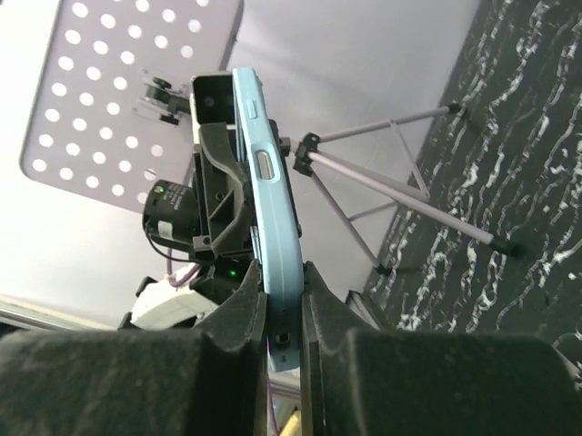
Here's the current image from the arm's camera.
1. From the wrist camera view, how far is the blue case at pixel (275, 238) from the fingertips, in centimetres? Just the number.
4.0
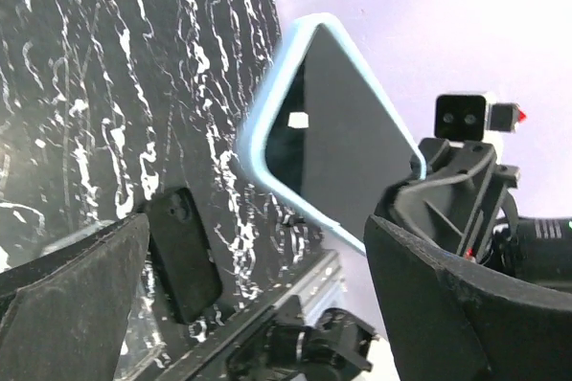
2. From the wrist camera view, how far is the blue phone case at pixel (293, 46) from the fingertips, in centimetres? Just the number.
7.0
